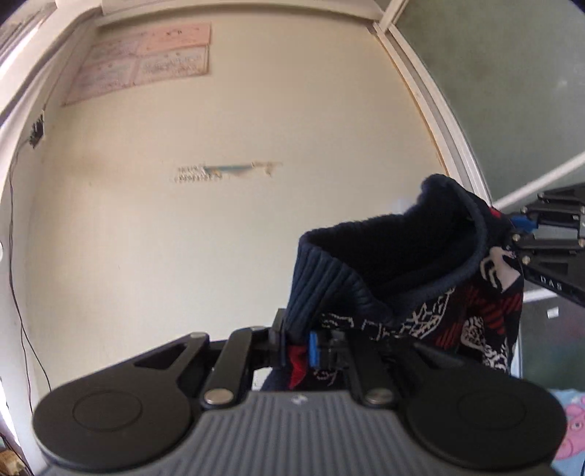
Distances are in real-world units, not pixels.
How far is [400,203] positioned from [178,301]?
2.042 feet

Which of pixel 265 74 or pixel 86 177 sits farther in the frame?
pixel 265 74

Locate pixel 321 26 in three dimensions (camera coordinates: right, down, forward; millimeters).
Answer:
(99, -999, 906)

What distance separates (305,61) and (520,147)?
76.1 centimetres

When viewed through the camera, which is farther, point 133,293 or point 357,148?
point 357,148

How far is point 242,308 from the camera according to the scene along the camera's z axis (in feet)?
1.84

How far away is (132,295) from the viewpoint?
20.11 inches

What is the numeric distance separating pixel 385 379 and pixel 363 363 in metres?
0.01

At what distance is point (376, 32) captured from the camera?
3.224 ft

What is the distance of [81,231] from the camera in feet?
1.66

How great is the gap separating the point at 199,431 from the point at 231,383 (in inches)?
0.76

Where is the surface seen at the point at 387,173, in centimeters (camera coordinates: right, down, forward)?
(25.6, -22.7, 74.3)

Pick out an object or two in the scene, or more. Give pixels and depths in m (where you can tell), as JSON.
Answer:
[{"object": "small dark navy knitted sweater", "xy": [413, 279]}, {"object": "blue Peppa Pig sheet", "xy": [570, 432]}, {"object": "cream wall", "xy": [219, 220], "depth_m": 0.597}]

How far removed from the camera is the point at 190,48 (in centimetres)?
72.3

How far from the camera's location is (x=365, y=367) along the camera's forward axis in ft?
0.24

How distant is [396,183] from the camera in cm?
74.0

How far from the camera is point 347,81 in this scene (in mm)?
819

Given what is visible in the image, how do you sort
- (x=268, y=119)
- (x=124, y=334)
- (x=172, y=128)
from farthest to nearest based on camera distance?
(x=268, y=119)
(x=172, y=128)
(x=124, y=334)
